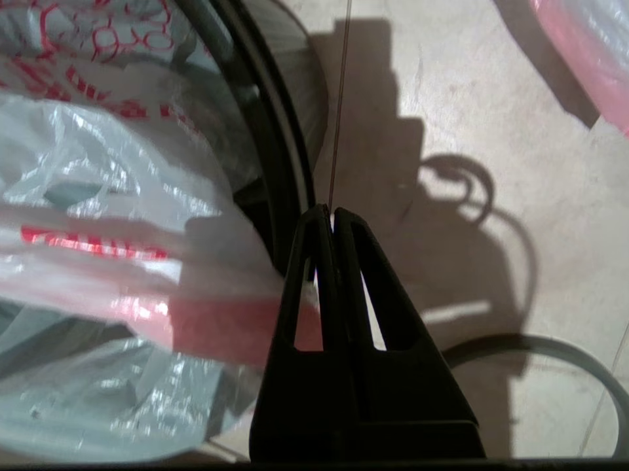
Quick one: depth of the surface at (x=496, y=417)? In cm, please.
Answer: Approx. 47.0 cm.
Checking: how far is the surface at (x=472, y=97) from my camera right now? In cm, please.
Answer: Approx. 37.4 cm.
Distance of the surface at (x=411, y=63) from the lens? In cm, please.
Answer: Approx. 37.1 cm.
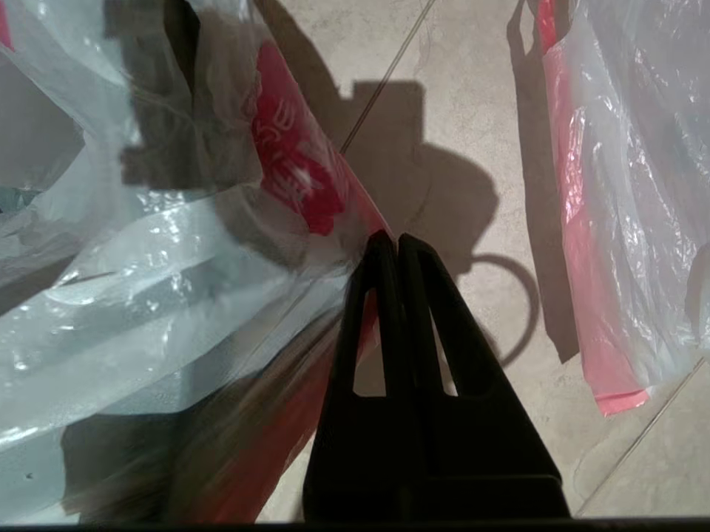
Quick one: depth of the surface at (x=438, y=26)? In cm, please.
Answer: Approx. 30.6 cm.
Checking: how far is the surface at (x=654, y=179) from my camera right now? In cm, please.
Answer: Approx. 23.4 cm.
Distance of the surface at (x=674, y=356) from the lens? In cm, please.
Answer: Approx. 23.7 cm.
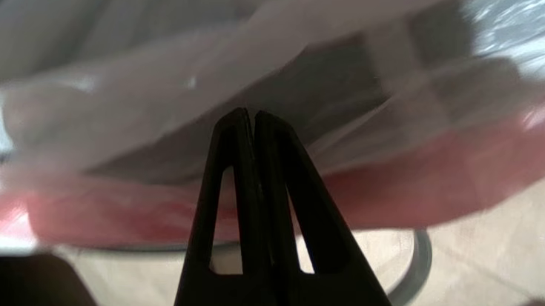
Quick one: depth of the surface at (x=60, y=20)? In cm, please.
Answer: Approx. 15.2 cm.
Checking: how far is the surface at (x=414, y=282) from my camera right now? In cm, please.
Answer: Approx. 56.7 cm.
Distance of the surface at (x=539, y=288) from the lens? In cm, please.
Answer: Approx. 57.7 cm.
